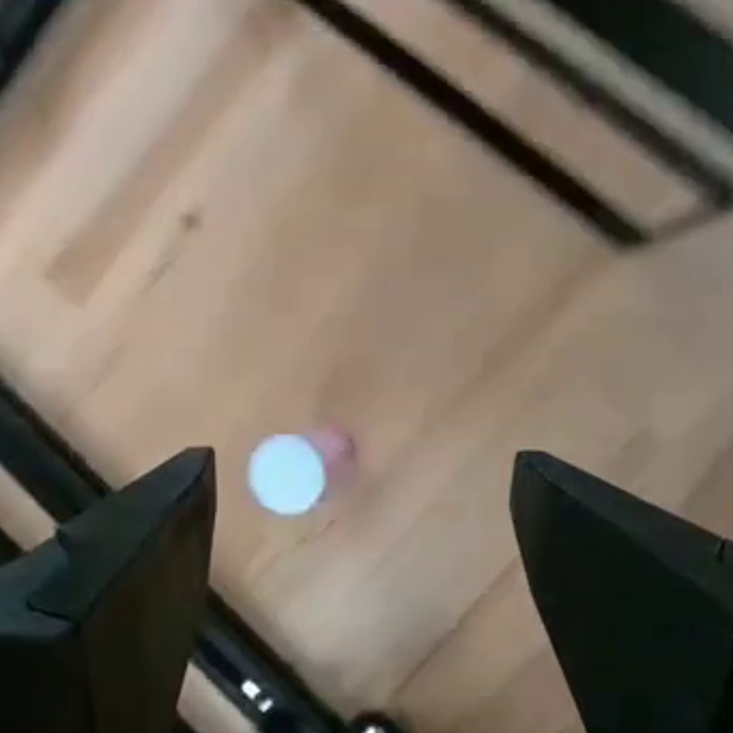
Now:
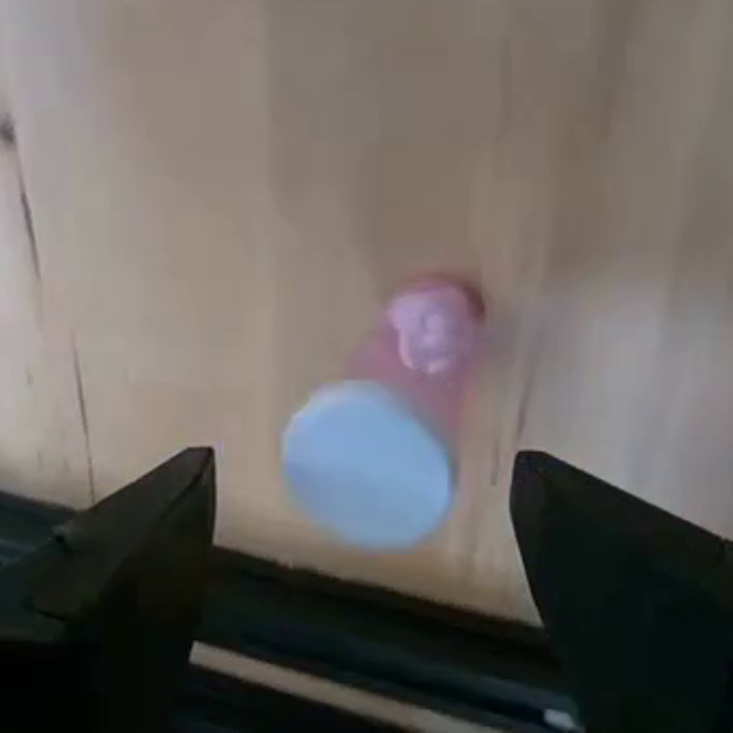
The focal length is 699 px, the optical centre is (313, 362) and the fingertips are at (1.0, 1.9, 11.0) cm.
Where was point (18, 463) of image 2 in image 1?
[33, 374]
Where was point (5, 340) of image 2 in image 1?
[94, 308]
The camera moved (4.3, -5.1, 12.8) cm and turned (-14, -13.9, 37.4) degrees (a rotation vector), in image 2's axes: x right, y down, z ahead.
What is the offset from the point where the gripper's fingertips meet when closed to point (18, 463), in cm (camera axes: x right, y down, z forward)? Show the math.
In image 1: (33, 374)
Lens distortion: small
Without the rotation = (33, 374) rotated by (14, 13.9, -37.4) degrees = (213, 324)
Parallax in x = 213 - 18 = 195 px
Pixels from centre = 213 - 313 = -100 px
Depth = (focal length × move right - pixels from centre × move ahead) / parallax = (699 × 4.3 - (-100) × 12.8) / 195 = (3005.7 - (-1280)) / 195 = 4285.7 / 195 = 22.0 cm
Right of the camera = (x - centre x) × depth / focal length = (18 - 313) × 22.0 / 699 = -9.3 cm
Down from the camera = (y - centre y) × depth / focal length = (463 - 362) × 22.0 / 699 = 3.2 cm
Offset = (right, down, depth) - fingertips = (-9.3, 3.2, 22.0) - (1.0, 1.9, 11.0) = (-10.3, 1.3, 11.0) cm
If I closed now, would that point be between the fingertips? no
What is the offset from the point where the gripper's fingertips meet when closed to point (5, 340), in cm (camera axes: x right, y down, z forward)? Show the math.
In image 1: (94, 308)
Lens distortion: small
Without the rotation = (94, 308) rotated by (14, 13.9, -37.4) degrees = (215, 239)
Parallax in x = 215 - 5 = 210 px
Pixels from centre = 215 - 313 = -98 px
Depth = (focal length × move right - pixels from centre × move ahead) / parallax = (699 × 4.3 - (-98) × 12.8) / 210 = (3005.7 - (-1254.4)) / 210 = 4260.1 / 210 = 20.3 cm
Right of the camera = (x - centre x) × depth / focal length = (5 - 313) × 20.3 / 699 = -8.9 cm
Down from the camera = (y - centre y) × depth / focal length = (340 - 362) × 20.3 / 699 = -0.6 cm
Offset = (right, down, depth) - fingertips = (-8.9, -0.6, 20.3) - (1.0, 1.9, 11.0) = (-9.9, -2.5, 9.3) cm
If I closed now, would that point be between the fingertips? no
